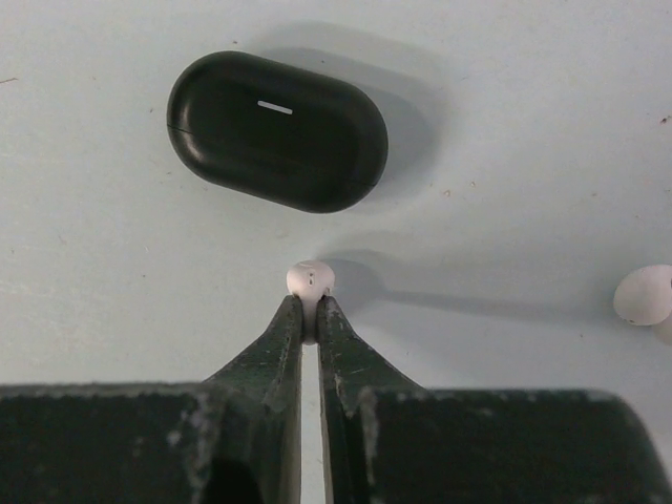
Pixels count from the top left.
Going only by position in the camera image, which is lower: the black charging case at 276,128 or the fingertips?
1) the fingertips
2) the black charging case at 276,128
1)
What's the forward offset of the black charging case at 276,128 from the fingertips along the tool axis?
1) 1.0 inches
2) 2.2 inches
1)
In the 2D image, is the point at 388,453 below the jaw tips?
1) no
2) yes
2)
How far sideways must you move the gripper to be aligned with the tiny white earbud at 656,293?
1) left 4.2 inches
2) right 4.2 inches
2)
